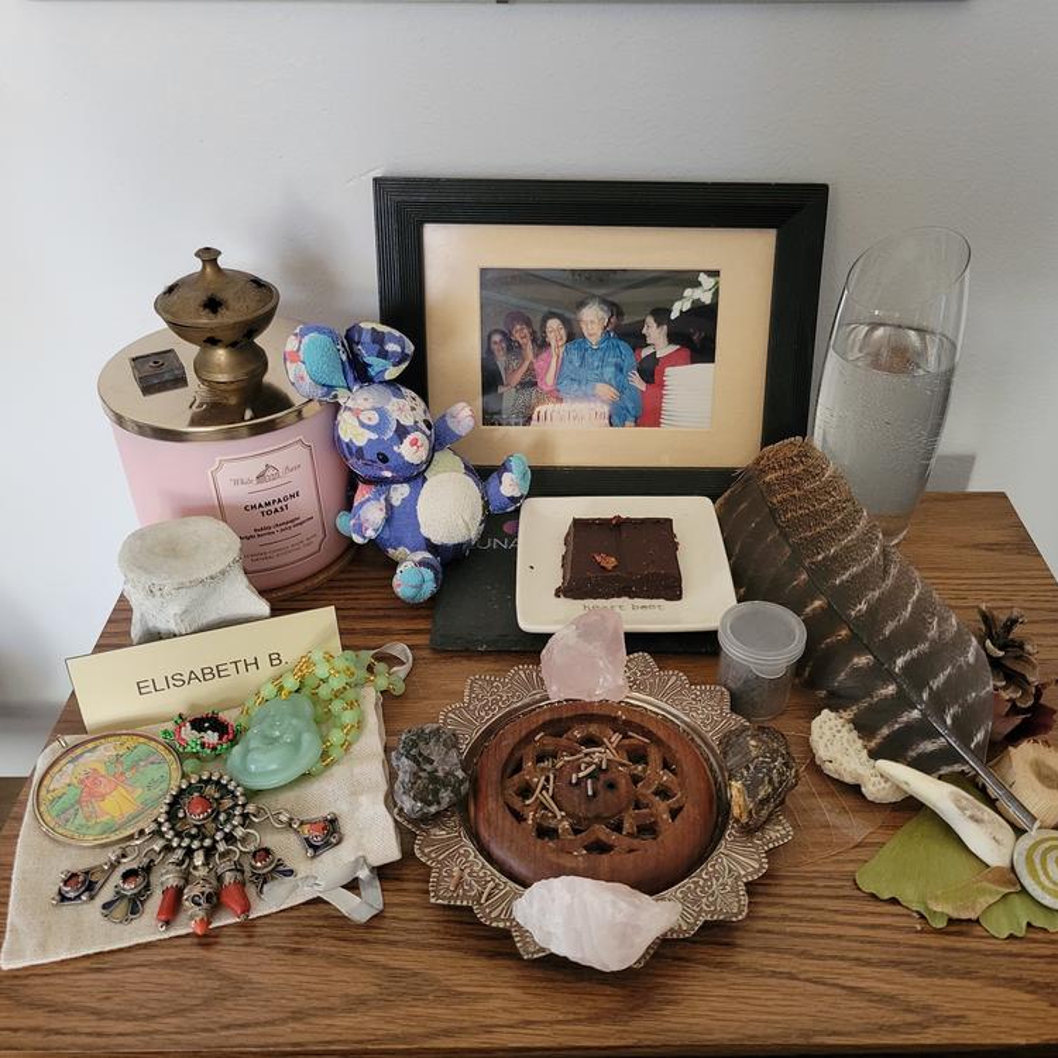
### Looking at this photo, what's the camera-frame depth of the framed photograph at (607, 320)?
73.1 cm

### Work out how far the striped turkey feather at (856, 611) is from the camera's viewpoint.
62.1 cm

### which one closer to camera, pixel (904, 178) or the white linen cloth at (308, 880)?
the white linen cloth at (308, 880)

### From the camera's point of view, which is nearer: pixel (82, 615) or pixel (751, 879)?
pixel (751, 879)

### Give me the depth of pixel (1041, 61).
68.0 cm

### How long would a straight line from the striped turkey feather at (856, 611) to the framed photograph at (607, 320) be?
20.7 cm

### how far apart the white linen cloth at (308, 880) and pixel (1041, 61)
49.1 cm

